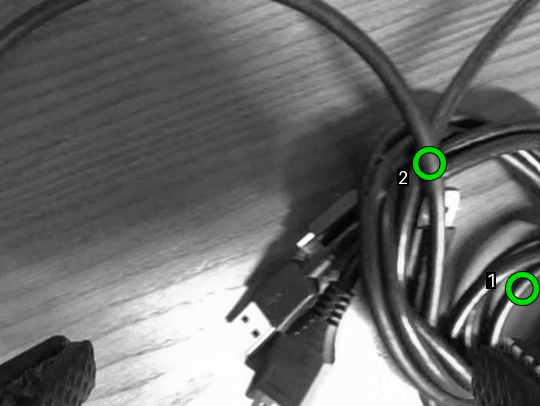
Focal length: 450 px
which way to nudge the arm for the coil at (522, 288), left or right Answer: Right.
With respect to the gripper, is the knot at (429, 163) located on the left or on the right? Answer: Right.
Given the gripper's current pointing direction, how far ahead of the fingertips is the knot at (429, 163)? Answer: ~5.0 centimeters.
